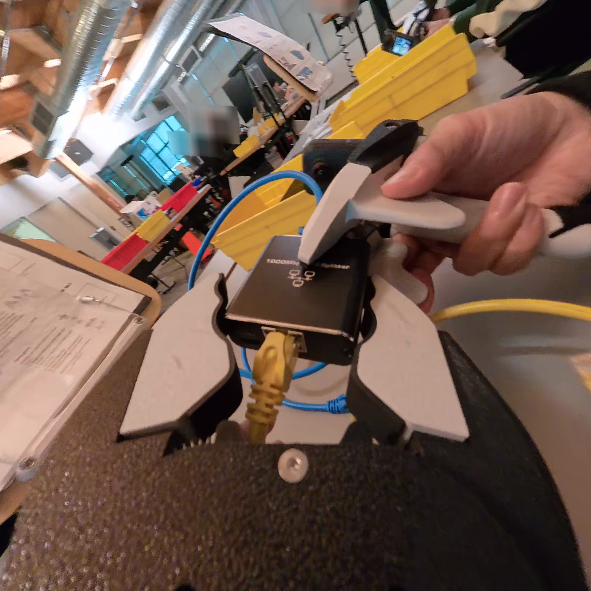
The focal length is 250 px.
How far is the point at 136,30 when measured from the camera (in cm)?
474.5

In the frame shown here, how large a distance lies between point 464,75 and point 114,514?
2.440 ft

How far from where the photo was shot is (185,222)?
2.030 metres

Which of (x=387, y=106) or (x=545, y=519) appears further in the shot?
(x=387, y=106)

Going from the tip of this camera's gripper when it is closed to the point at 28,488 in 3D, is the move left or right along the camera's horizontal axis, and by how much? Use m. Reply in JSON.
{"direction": "left", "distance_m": 0.284}

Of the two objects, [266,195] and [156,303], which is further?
[266,195]

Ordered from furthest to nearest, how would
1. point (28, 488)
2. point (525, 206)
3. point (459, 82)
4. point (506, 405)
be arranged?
point (459, 82)
point (28, 488)
point (525, 206)
point (506, 405)

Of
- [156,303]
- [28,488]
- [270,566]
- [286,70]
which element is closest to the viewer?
[270,566]

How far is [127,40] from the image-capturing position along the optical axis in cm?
456.2

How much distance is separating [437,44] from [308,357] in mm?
867

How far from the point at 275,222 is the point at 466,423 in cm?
38.2

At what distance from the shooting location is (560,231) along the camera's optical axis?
4.91 inches

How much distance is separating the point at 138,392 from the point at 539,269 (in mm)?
277

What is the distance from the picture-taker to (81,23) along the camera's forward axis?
9.697 ft

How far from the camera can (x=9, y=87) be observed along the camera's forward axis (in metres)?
4.008

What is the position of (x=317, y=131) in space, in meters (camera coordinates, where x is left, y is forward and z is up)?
(-0.099, 1.118, 0.738)

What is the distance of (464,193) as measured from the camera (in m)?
0.151

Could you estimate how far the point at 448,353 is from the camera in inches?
3.11

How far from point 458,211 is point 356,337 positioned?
0.072 m

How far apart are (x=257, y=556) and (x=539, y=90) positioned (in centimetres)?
23.8

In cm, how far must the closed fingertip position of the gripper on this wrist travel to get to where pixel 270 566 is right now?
11.8

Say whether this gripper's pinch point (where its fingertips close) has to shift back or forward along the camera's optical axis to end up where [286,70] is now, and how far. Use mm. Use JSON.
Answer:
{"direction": "forward", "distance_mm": 760}

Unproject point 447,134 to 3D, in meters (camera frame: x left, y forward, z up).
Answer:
(-0.075, 0.122, 0.079)

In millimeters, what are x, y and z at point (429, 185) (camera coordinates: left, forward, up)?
(-61, 113, 50)

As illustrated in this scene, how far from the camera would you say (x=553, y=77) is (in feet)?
2.048

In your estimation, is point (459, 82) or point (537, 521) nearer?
point (537, 521)

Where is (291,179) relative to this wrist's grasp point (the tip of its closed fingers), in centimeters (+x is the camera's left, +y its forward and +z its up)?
(0.9, 41.2, 24.9)
